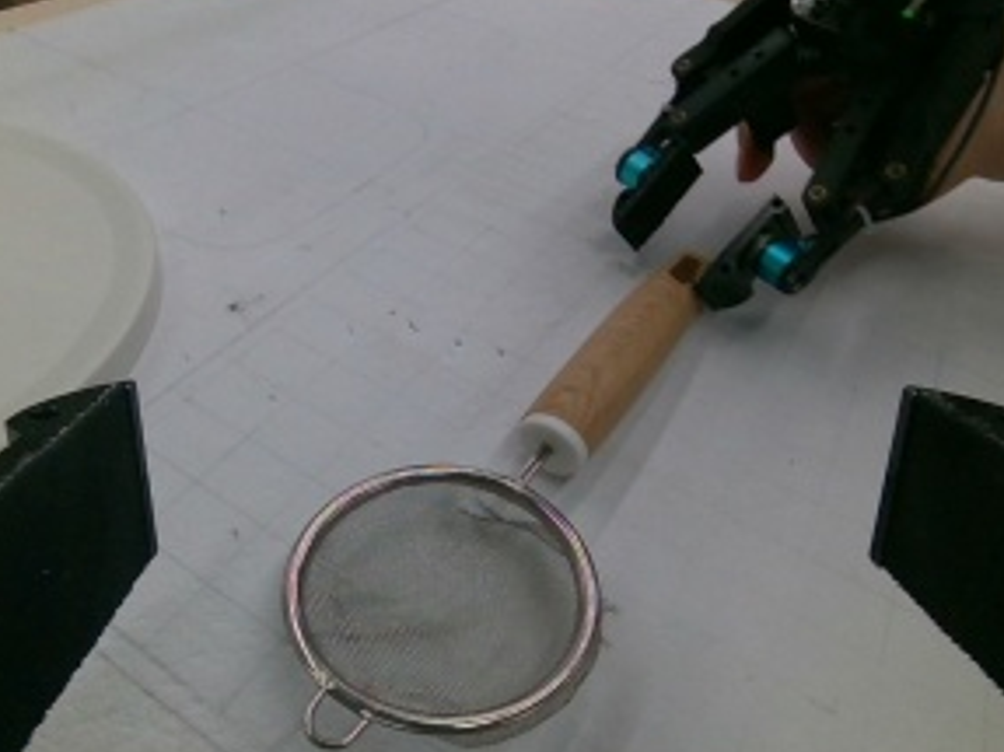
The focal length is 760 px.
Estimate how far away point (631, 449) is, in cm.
22.7
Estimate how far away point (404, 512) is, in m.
0.201
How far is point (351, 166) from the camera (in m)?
0.331
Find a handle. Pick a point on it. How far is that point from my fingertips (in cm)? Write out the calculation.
Where the fingertips would meet: pixel (502, 425), depth ~ 11.4 cm
Handle: pixel (582, 400), depth ~ 21.6 cm
Ahead = object depth - fingertip depth = 21.6 - 11.4 = 10.2 cm
Right of the fingertips ~ 3.1 cm
Down from the fingertips ~ 0.0 cm
Total distance = sqrt(ahead**2 + right**2 + down**2) = sqrt(10.2**2 + 3.1**2 + 0.0**2) = 10.7 cm
